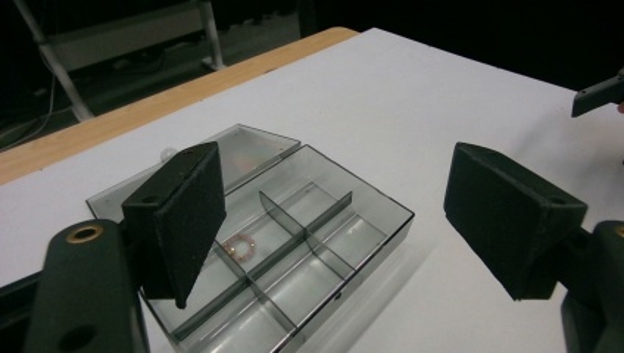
Is the surface at 236,22 more than 60 inches from where the picture was taken?
1) No 2) Yes
2
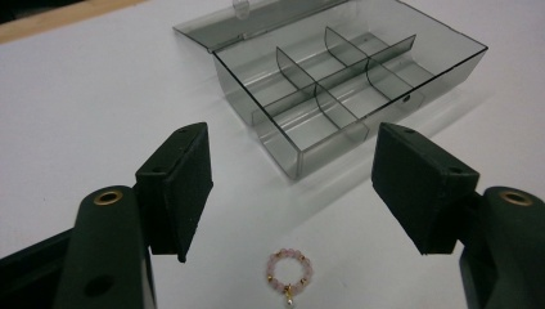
Is the surface at 519,37 more than 30 inches from where the picture was taken?
1) Yes 2) No
2
